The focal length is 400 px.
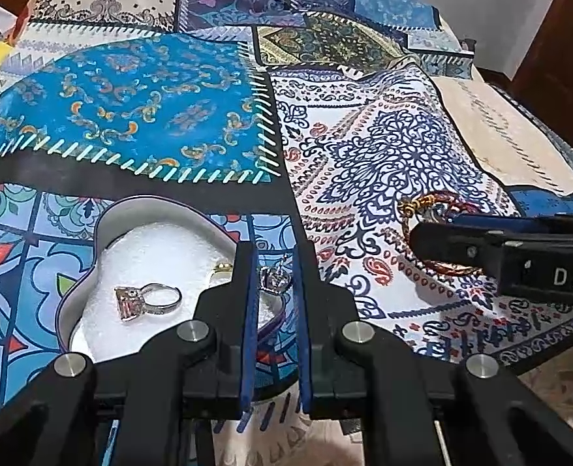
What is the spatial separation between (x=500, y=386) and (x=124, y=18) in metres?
0.571

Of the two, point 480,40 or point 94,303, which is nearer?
point 94,303

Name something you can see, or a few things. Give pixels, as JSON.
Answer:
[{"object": "small silver ring", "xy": [275, 279]}, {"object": "stone ring", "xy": [147, 299]}]

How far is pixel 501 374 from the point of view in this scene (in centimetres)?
6.9

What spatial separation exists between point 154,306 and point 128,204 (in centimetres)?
5.7

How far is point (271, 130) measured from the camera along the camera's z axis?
0.306 metres

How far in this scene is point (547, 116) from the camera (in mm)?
1734

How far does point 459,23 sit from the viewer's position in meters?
1.701

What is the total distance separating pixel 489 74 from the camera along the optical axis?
6.682ft

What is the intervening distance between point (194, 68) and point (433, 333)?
12.07 inches

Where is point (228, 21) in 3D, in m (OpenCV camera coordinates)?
(-0.092, -0.331, 0.566)

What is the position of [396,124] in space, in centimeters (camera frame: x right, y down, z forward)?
(8.4, -8.0, 28.9)

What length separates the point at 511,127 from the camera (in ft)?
1.318

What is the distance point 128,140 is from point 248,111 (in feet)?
0.323

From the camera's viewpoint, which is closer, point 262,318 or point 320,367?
point 320,367

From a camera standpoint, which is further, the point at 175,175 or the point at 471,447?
the point at 175,175

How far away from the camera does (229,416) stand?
0.075 meters

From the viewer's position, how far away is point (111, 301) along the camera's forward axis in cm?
17.0
